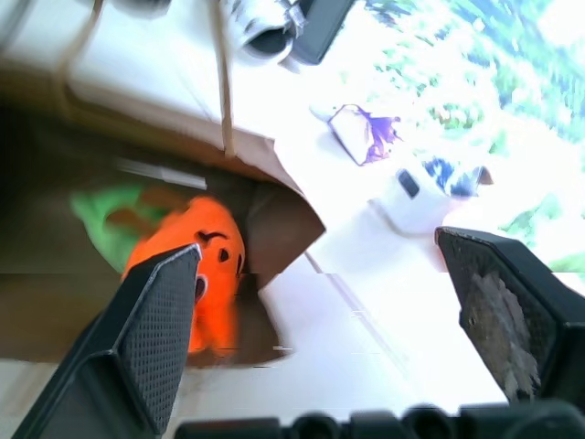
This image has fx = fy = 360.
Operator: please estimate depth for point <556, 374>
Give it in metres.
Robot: 0.061
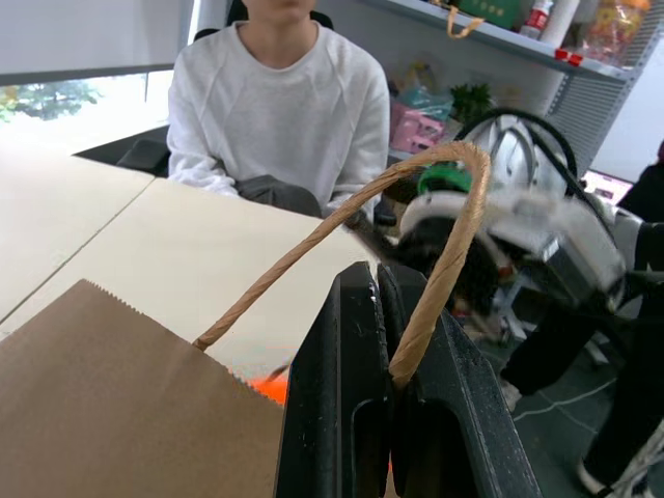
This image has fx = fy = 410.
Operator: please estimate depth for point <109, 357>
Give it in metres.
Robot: 0.113
